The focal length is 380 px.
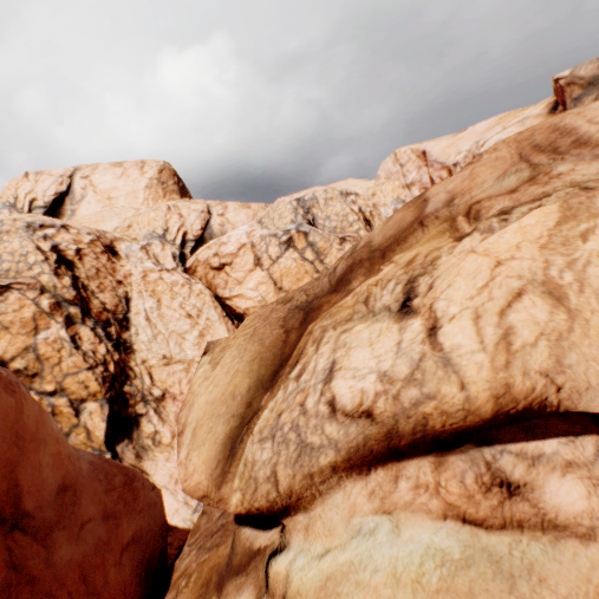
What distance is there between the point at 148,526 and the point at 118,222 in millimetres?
35196

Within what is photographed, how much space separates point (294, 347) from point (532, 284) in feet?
14.0

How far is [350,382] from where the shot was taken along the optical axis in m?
5.14

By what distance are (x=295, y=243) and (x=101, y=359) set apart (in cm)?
2035

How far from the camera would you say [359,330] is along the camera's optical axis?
22.4ft

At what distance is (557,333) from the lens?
12.8 ft

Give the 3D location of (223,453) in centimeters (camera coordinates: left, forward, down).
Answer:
(122, 591, 246)

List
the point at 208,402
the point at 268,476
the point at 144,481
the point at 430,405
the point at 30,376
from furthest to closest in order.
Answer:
the point at 30,376 > the point at 144,481 > the point at 208,402 > the point at 268,476 > the point at 430,405

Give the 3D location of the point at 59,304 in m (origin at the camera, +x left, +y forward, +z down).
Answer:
(16.32, 24.64, 0.33)

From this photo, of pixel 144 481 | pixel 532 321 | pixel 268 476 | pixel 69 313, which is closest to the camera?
pixel 532 321

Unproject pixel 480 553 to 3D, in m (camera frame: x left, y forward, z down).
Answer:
(-2.07, 4.41, 2.93)

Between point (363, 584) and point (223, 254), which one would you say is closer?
point (363, 584)

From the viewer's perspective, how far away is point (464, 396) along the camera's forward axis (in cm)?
412

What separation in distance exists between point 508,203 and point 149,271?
99.9ft

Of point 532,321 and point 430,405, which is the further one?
point 430,405

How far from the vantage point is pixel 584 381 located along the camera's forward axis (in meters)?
3.81

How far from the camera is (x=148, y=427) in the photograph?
26760mm

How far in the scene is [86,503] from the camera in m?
7.45

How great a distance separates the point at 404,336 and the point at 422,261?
315cm

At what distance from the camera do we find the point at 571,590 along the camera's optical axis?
13.1 ft

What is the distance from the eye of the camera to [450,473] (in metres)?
4.80

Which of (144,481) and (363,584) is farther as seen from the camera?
(144,481)

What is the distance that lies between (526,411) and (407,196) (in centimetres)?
5223
